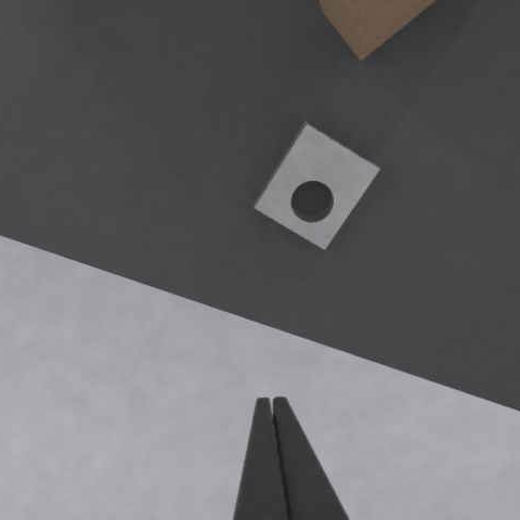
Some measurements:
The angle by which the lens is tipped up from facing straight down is 18 deg.
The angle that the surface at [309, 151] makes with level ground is 0 deg.
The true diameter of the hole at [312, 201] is 0.03 m.
